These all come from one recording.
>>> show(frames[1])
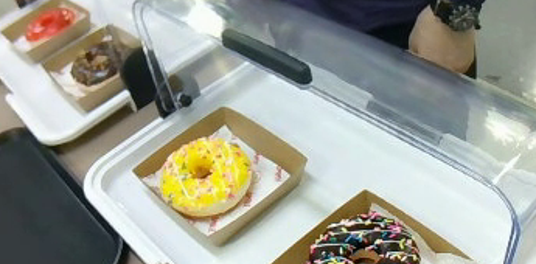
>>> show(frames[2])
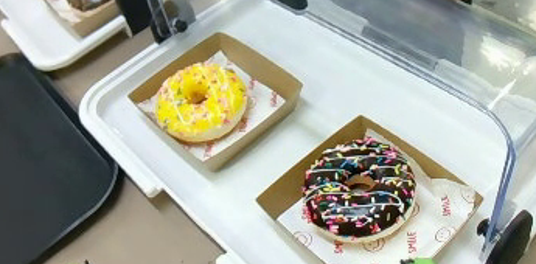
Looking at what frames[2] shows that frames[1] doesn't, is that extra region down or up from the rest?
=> down
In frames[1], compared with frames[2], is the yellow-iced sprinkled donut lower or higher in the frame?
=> lower
